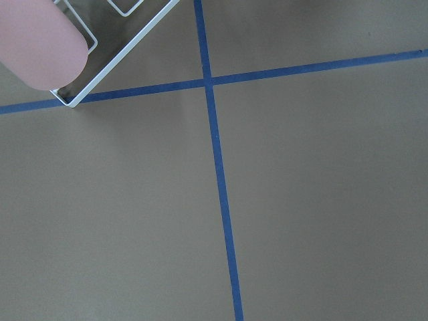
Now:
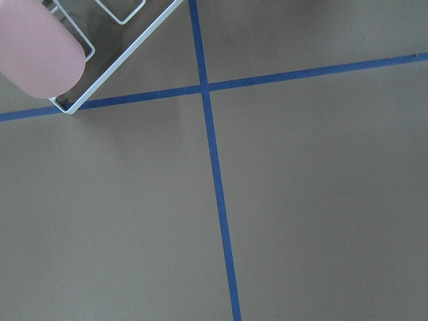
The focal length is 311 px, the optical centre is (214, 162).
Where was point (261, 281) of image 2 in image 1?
[263, 277]
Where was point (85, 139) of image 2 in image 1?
[87, 132]
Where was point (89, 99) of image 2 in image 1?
[91, 92]
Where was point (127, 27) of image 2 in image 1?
[130, 20]
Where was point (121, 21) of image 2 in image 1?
[124, 13]
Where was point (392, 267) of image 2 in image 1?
[395, 265]
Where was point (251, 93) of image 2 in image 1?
[255, 88]
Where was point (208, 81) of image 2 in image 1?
[212, 75]
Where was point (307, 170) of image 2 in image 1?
[311, 166]
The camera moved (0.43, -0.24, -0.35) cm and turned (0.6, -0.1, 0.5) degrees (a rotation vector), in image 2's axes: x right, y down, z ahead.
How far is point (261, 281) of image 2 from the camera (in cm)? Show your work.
In image 1: (263, 277)
Lens distortion: small
Corrected for the turn = (263, 277) rotated by (-0.6, 0.1, -0.5) degrees = (265, 280)
Disparity in x = 265 - 261 = 4 px, too small to triangulate
Estimated depth ≈ 38.5 cm
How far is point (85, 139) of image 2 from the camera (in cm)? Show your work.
In image 1: (87, 132)
Lens distortion: small
Corrected for the turn = (87, 132) rotated by (-0.6, 0.1, -0.5) degrees = (88, 136)
Disparity in x = 88 - 85 = 3 px, too small to triangulate
Estimated depth ≈ 39.0 cm
